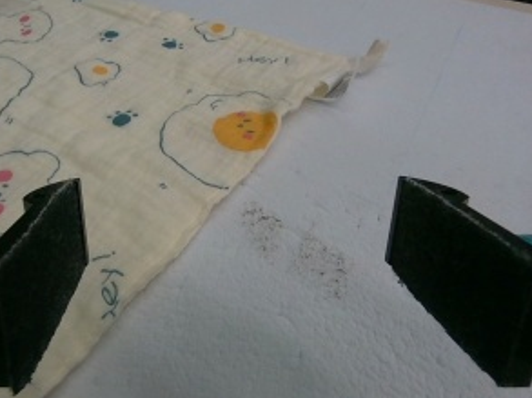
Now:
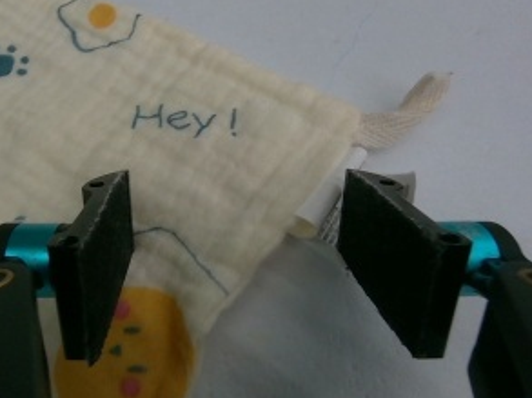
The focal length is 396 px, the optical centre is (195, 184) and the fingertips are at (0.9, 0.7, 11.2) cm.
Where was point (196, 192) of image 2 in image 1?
[272, 79]
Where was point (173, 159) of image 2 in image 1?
[260, 70]
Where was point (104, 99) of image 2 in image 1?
[222, 55]
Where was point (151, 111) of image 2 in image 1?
[247, 58]
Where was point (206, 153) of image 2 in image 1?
[274, 69]
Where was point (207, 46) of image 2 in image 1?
[270, 38]
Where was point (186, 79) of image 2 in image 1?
[261, 49]
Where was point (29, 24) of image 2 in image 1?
[181, 32]
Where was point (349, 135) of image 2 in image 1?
[342, 65]
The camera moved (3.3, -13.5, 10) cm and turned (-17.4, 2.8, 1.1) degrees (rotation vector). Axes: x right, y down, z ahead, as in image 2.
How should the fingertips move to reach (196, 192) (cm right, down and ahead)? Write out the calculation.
Same point in image 1: (272, 79)
Lens distortion: small
Corrected for the turn = (272, 79) rotated by (17.4, -2.8, -1.1) degrees = (258, -66)
Shift in y = -66 - 192 = -258 px
Pixels from centre = -66 - 184 = -250 px
Depth = (focal length * move down - pixels from centre * move ahead) / shift = (396 * (-13.5) - (-250) * 10) / (-258) = (-5346 - (-2500)) / (-258) = -2846 / (-258) = 11.0 cm
Right of the camera = (x - centre x) * depth / focal length = (196 - 195) * 11.0 / 396 = 0.0 cm
Down from the camera = (y - centre y) * depth / focal length = (192 - 184) * 11.0 / 396 = 0.2 cm
Offset = (right, down, depth) - fingertips = (0.0, 0.2, 11.0) - (0.9, 0.7, 11.2) = (-0.9, -0.5, -0.2) cm
Between the fingers? yes
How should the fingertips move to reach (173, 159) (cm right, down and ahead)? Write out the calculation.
Same point in image 1: (260, 70)
Lens distortion: small
Corrected for the turn = (260, 70) rotated by (17.4, -2.8, -1.1) degrees = (245, -78)
Shift in y = -78 - 159 = -237 px
Pixels from centre = -78 - 184 = -262 px
Depth = (focal length * move down - pixels from centre * move ahead) / shift = (396 * (-13.5) - (-262) * 10) / (-237) = (-5346 - (-2620)) / (-237) = -2726 / (-237) = 11.5 cm
Right of the camera = (x - centre x) * depth / focal length = (173 - 195) * 11.5 / 396 = -0.6 cm
Down from the camera = (y - centre y) * depth / focal length = (159 - 184) * 11.5 / 396 = -0.7 cm
Offset = (right, down, depth) - fingertips = (-0.6, -0.7, 11.5) - (0.9, 0.7, 11.2) = (-1.5, -1.4, 0.3) cm
Between the fingers? maybe
